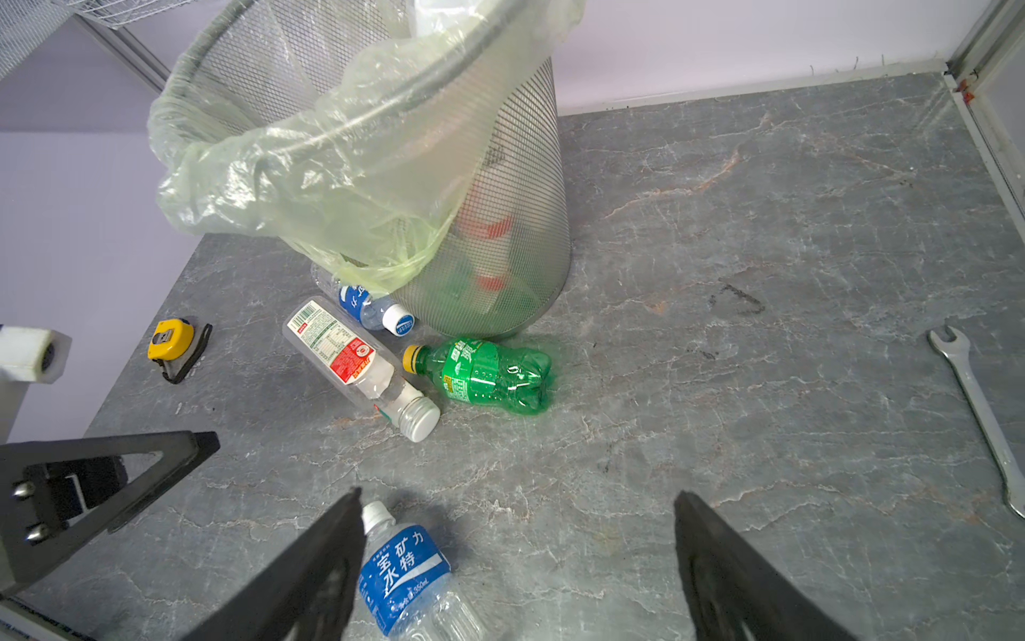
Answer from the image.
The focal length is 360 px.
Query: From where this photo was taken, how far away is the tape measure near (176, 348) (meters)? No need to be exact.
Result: Looks like 0.53 m.
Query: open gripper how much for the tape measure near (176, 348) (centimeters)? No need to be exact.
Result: roughly 8 cm
